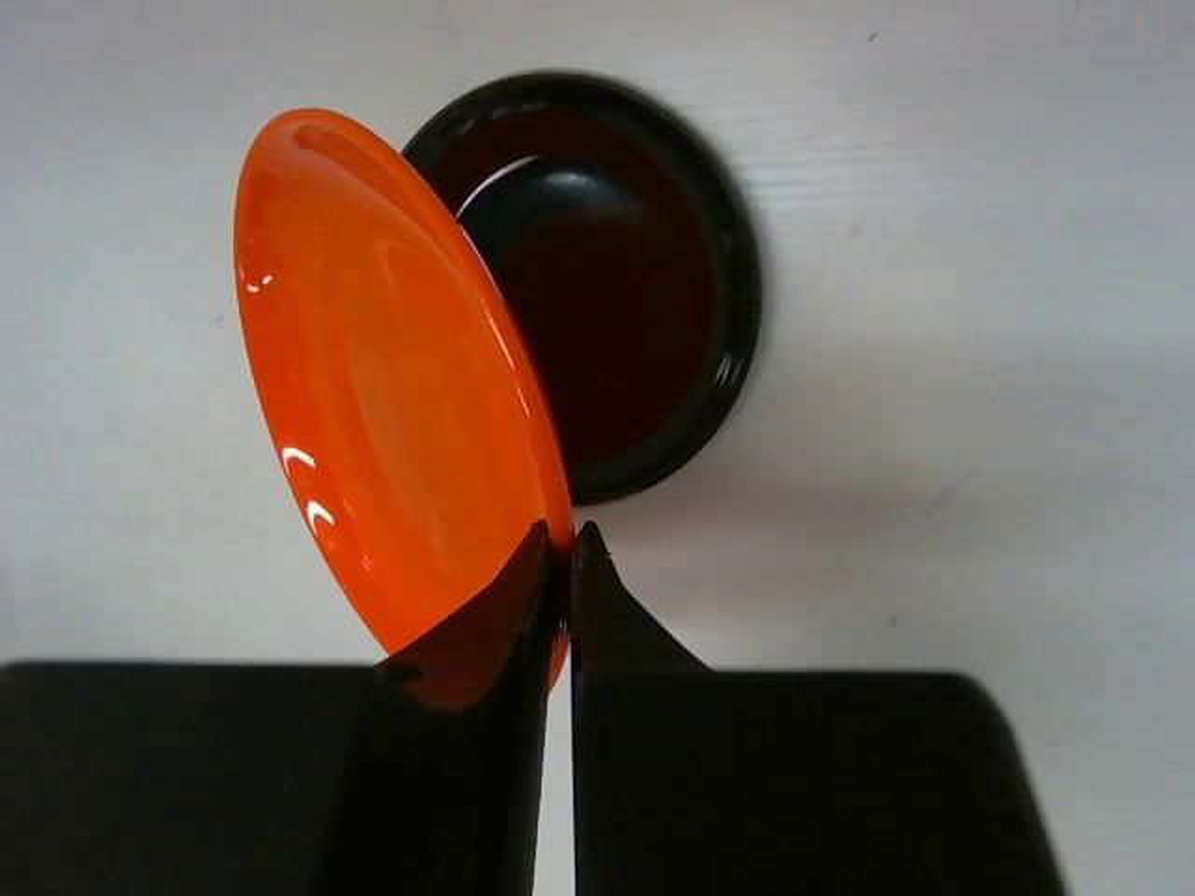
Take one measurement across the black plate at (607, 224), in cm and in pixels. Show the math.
Real span ≈ 14.0 cm
Edges: (523, 75), (703, 444)
Span in the image = √((703 − 523)² + (444 − 75)²) = 411 px
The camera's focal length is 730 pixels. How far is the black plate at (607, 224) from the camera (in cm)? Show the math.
Distance from the camera = focal length × real span / span in the image = 730 × 14.0 / 411 = 24.9 cm
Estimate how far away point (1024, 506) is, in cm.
23.8
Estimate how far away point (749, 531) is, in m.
0.270
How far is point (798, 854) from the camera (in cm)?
2.9
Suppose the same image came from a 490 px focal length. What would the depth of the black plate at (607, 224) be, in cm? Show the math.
Distance from the camera = focal length × real span / span in the image = 490 × 14.0 / 411 = 16.7 cm
